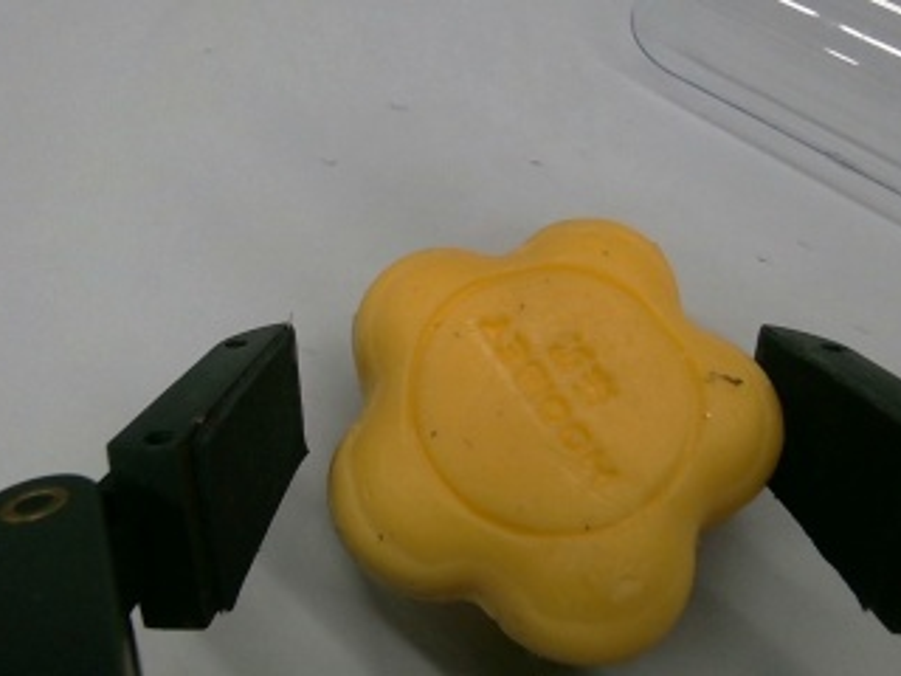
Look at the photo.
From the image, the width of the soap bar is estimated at 5.8 centimeters.
